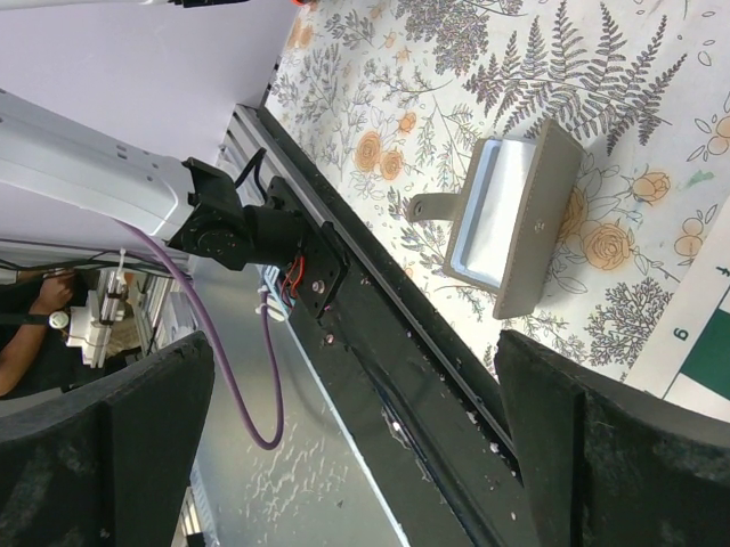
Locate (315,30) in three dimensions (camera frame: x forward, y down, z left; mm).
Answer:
(580, -286, 58)

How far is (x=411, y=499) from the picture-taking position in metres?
0.386

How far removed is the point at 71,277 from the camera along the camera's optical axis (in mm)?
1316

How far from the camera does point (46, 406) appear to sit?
8.9cm

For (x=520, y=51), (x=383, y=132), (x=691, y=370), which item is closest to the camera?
(x=691, y=370)

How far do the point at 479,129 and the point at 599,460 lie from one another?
1.057ft

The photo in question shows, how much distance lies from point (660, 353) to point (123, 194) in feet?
1.318

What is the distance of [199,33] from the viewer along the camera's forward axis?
665 millimetres

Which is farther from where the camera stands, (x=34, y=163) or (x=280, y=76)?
(x=280, y=76)

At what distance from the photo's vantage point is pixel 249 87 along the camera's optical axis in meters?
0.746

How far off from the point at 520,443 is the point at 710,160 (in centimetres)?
21.0

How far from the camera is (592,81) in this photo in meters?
0.305

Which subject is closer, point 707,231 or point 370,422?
point 707,231

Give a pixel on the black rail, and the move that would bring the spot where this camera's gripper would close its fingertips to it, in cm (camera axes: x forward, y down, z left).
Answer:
(406, 331), offset (26.3, 2.8, -3.8)

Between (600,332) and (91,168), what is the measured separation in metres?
0.384

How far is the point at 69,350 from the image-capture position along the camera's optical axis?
1387 mm

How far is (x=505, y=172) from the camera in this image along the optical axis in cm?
31.1

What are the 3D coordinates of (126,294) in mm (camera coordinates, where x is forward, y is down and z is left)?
(1285, 56, 630)
